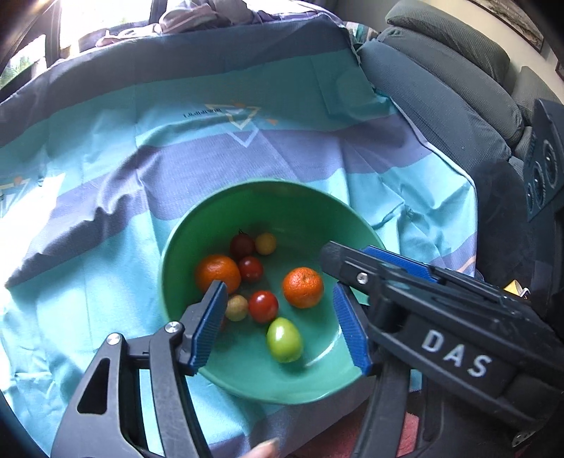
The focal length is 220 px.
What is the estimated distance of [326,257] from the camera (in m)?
0.121

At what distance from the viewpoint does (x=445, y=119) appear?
1.429ft

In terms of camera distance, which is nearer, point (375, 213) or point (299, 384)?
point (299, 384)

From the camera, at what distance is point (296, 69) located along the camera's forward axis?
459 mm

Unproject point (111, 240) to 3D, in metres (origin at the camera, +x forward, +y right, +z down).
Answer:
(0.201, -0.206, 0.012)

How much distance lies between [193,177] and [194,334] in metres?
0.271

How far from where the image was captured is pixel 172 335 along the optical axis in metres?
0.070

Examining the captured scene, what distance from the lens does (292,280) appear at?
20.8 cm

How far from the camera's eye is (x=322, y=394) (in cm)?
11.3

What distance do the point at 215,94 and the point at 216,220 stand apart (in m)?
0.409

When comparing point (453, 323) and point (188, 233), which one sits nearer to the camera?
point (453, 323)

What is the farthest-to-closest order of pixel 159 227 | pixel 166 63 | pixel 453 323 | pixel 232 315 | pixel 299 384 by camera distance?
pixel 166 63 → pixel 159 227 → pixel 232 315 → pixel 299 384 → pixel 453 323

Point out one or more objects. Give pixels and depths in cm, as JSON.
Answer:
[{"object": "bowl", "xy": [183, 225], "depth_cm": 17.3}, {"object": "striped cloth", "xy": [105, 169], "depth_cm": 26.7}, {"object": "red tomato", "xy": [262, 306], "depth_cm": 19.1}, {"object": "green fruit", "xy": [283, 339], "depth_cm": 17.3}]

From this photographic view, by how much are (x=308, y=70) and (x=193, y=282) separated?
22.53 inches

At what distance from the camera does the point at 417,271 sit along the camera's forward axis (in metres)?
0.113

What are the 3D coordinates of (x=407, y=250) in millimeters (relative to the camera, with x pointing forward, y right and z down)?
(332, 218, 35)

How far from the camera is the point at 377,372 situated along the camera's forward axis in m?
0.061

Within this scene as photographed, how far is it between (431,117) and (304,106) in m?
0.380
